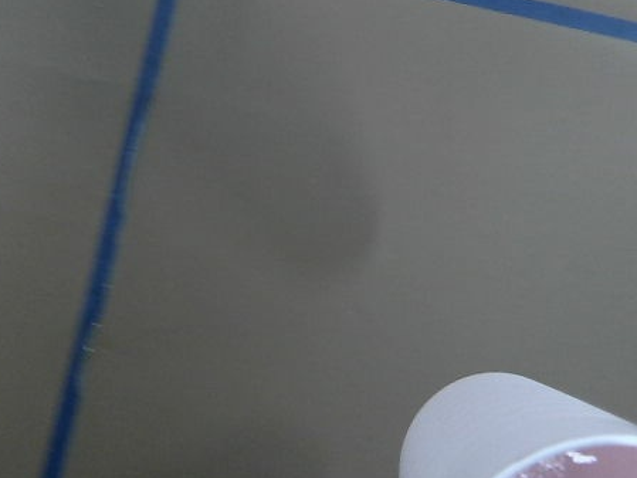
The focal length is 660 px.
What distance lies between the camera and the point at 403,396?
0.337m

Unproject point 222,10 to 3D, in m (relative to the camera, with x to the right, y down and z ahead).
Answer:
(-0.048, -0.115, 0.331)

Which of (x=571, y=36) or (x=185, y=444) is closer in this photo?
(x=571, y=36)

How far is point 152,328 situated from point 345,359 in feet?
0.323

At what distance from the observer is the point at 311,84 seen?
33.0 cm

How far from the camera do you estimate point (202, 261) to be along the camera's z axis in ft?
1.113

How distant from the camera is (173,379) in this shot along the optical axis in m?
0.343

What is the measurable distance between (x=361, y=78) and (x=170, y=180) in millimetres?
109

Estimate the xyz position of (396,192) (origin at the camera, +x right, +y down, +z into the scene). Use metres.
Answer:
(0.039, -0.024, 0.331)

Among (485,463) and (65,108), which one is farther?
(65,108)

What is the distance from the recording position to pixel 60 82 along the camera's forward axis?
338 millimetres

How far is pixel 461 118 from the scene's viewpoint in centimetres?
32.7

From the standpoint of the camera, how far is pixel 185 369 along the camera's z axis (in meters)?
0.343

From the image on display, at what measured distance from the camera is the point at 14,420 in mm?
349

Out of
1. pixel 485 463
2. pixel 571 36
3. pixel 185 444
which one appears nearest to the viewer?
pixel 485 463

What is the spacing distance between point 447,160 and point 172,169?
13.9cm

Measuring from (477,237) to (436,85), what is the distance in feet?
0.261

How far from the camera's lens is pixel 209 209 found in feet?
1.107

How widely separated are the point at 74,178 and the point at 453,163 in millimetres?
191

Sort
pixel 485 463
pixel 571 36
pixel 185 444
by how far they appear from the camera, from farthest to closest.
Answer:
pixel 185 444 > pixel 571 36 > pixel 485 463

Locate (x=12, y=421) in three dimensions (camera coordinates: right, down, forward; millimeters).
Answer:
(-154, 92, 349)

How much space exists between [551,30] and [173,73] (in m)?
0.191

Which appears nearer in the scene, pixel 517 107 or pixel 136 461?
pixel 517 107
